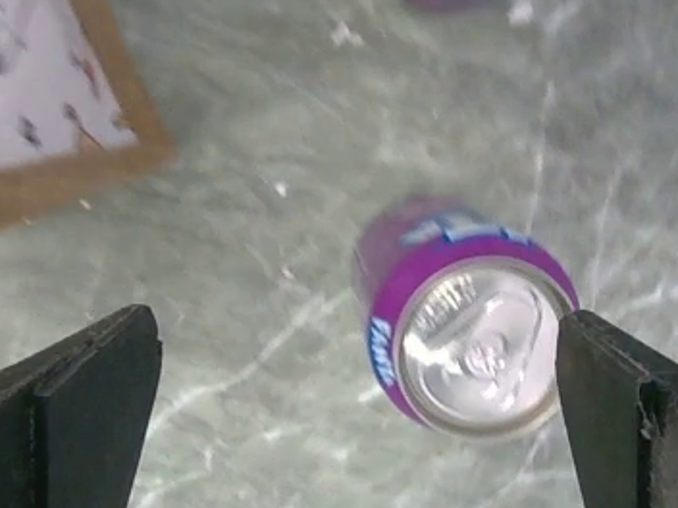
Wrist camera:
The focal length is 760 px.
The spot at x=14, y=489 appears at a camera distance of 91 mm.
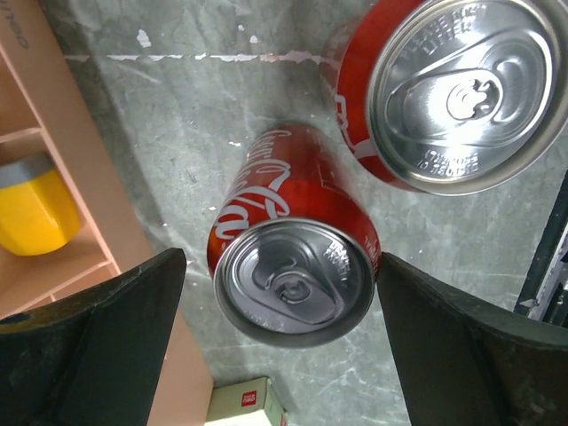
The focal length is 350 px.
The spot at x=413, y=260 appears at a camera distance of 246 mm.
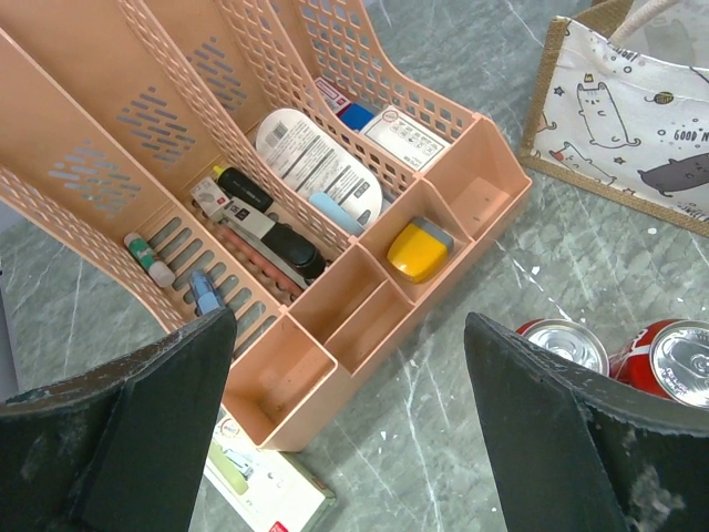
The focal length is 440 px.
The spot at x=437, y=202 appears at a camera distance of 379 mm.
